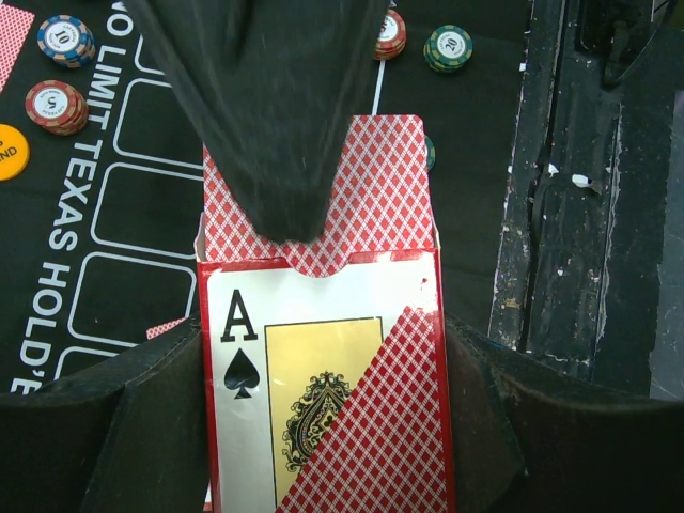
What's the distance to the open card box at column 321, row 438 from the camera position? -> 10.5 cm.
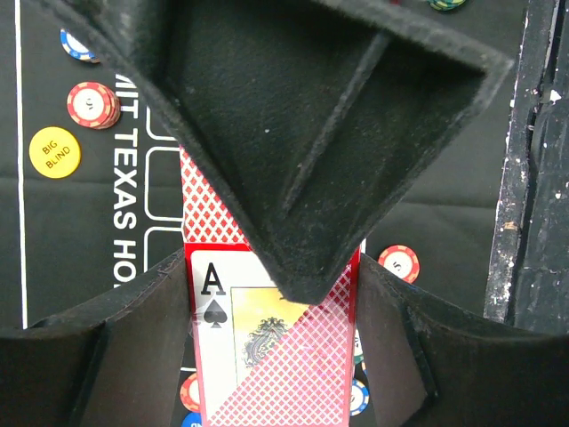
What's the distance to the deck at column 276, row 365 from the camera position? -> 13.8 cm.
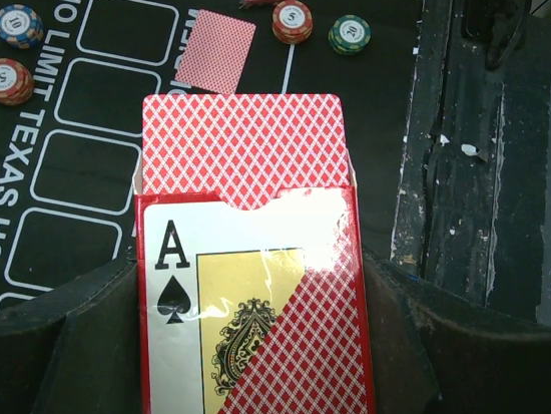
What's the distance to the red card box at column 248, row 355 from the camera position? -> 10.6 cm.
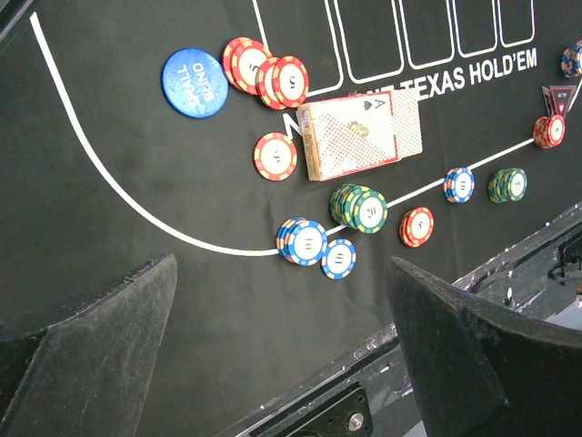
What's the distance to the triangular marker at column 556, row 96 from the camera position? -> 48.2 cm.
